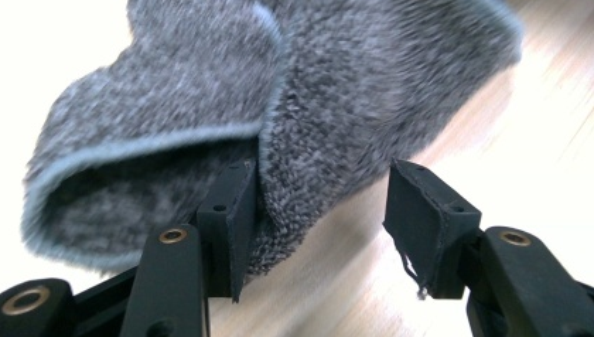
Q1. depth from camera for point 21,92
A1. 14.2 cm

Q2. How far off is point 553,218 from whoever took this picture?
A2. 12.6 cm

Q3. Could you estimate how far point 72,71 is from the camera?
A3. 14.8 cm

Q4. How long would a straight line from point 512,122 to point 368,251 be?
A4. 9.8 cm

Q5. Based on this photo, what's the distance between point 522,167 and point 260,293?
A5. 12.4 cm

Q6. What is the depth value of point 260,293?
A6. 10.9 cm

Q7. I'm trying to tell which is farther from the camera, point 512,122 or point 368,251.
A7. Point 512,122

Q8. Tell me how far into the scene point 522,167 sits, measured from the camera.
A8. 13.5 cm

